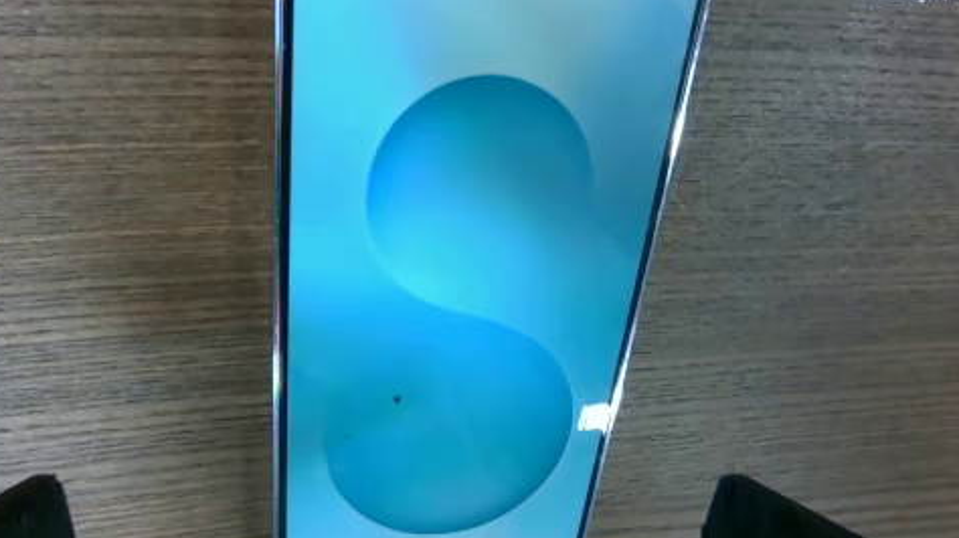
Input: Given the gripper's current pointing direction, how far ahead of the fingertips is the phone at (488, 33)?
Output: 39 millimetres
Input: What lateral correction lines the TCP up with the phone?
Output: 16 millimetres right
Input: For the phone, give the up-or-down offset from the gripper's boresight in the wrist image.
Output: 62 millimetres up
